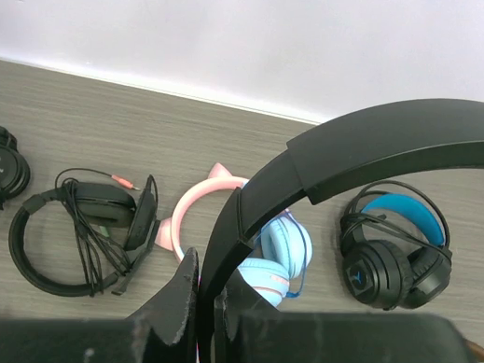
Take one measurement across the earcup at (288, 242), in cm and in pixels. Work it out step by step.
Actual span ~ 6.2 cm
Edges: (274, 260), (302, 227)
Span in the image = sqrt((302 - 274)**2 + (260 - 227)**2) = 43 px
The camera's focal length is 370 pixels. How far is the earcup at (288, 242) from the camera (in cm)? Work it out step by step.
Distance = focal length * actual span / span in the image = 370 * 6.2 / 43 = 53.3 cm
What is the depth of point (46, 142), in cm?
55.3
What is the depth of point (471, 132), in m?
0.072
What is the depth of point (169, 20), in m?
0.513
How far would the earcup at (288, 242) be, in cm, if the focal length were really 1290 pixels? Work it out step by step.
Distance = focal length * actual span / span in the image = 1290 * 6.2 / 43 = 186.0 cm
